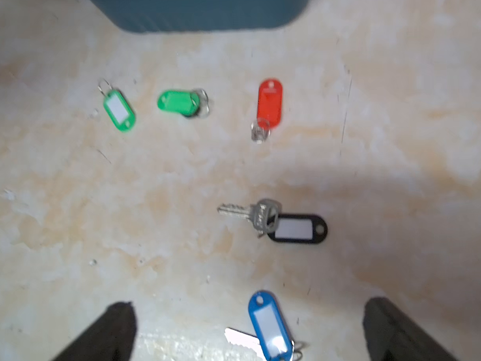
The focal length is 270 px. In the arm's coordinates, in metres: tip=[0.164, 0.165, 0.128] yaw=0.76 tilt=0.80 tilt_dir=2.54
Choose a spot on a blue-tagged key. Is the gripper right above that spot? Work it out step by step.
Blue-tagged key: at (270, 324)
Spot straight below the gripper: (280, 290)
Gap right in the image ≈ -0.008 m
Gap up in the image ≈ -0.021 m
Image right, in the arm's axes = (cos(yaw), sin(yaw)) = (cos(0.76), sin(0.76)) = (0.725, 0.689)
Image up, in the arm's axes = (-sin(yaw), cos(yaw)) = (-0.689, 0.725)
Move = gap right × image right + gap up × image up = -0.008 × (0.725, 0.689) + (-0.021) × (-0.689, 0.725) = (0.009, -0.021) m
Target = tip + move = (0.164, 0.165) + (0.009, -0.021) = (0.173, 0.144) m
Length of the move = √(0.009² + (-0.021)²) = 0.023 m
Lined up (within 0.02 m)? 0.023 ≥ 0.02, so no
